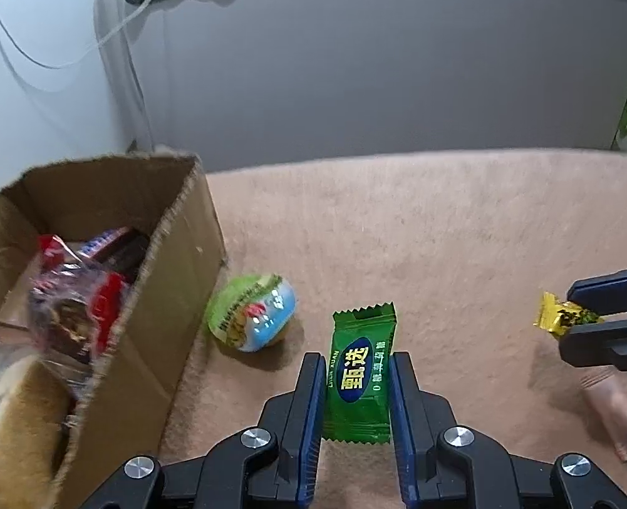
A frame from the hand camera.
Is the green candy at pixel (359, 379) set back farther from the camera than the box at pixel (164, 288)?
No.

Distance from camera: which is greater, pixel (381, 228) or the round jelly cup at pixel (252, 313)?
Pixel (381, 228).

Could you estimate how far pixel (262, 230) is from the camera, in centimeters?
About 23.5 centimeters.

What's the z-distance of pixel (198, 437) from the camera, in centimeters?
About 14.6 centimeters.

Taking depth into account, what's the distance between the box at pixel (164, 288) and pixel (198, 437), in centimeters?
About 6.4 centimeters.

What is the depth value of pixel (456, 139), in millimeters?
About 729 millimeters.

